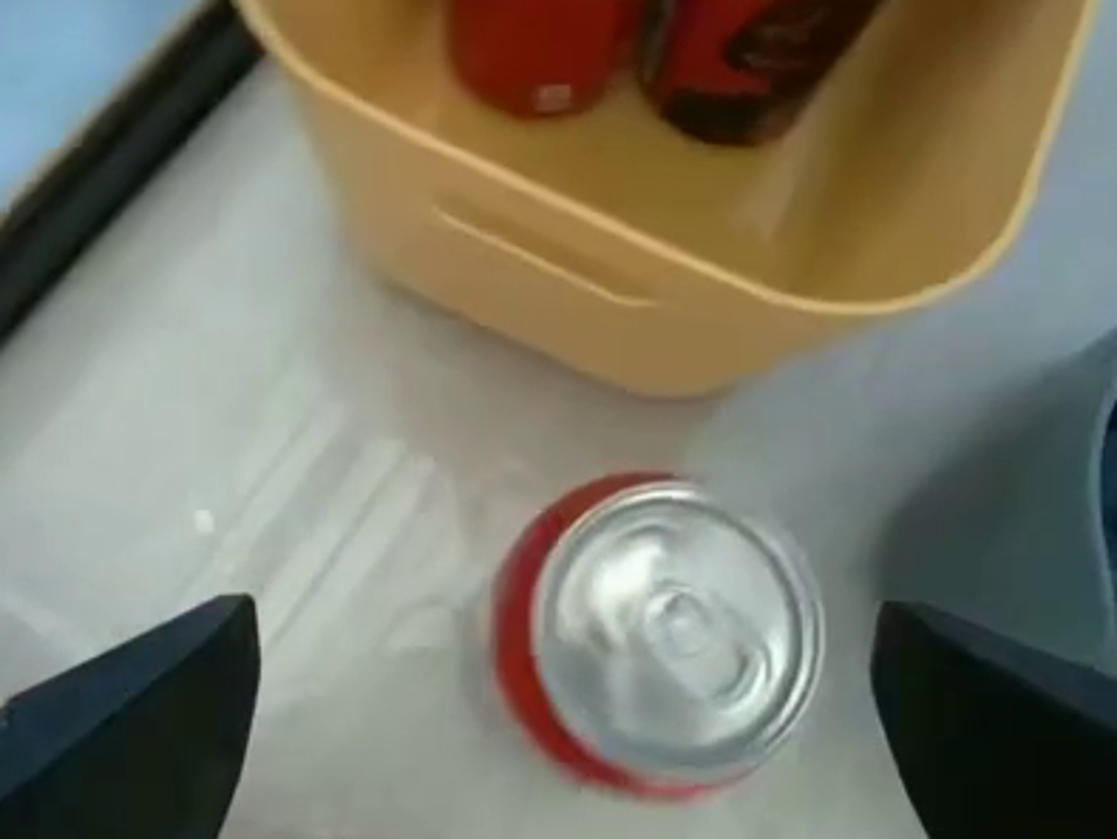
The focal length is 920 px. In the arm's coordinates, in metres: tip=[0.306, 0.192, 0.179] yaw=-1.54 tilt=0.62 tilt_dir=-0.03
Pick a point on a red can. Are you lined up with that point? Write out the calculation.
Red can: pixel (542, 21)
Where the gripper would land, going straight down: (461, 703)
Error right in the image ≈ 0.021 m
Error up in the image ≈ 0.197 m
Image right, in the arm's axes = (cos(yaw), sin(yaw)) = (cos(-1.54), sin(-1.54)) = (0.031, -1.000)
Image up, in the arm's axes = (-sin(yaw), cos(yaw)) = (1.000, 0.031)
Move = error right · image right + error up · image up = 0.021 · (0.031, -1.000) + 0.197 · (1.000, 0.031) = (0.198, -0.015) m
Target = tip + move = (0.306, 0.192) + (0.198, -0.015) = (0.504, 0.177) m
Length of the move = √(0.198² + (-0.015)²) = 0.199 m
Lined up (within 0.02 m)? 0.199 ≥ 0.02, so no
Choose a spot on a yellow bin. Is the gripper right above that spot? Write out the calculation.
Yellow bin: pixel (656, 253)
Where the gripper would land, going straight down: (461, 703)
Error right in the image ≈ 0.034 m
Error up in the image ≈ 0.086 m
Image right, in the arm's axes = (cos(yaw), sin(yaw)) = (cos(-1.54), sin(-1.54)) = (0.031, -1.000)
Image up, in the arm's axes = (-sin(yaw), cos(yaw)) = (1.000, 0.031)
Move = error right · image right + error up · image up = 0.034 · (0.031, -1.000) + 0.086 · (1.000, 0.031) = (0.087, -0.031) m
Target = tip + move = (0.306, 0.192) + (0.087, -0.031) = (0.393, 0.161) m
Length of the move = √(0.087² + (-0.031)²) = 0.092 m
Lined up (within 0.02 m)? 0.092 ≥ 0.02, so no
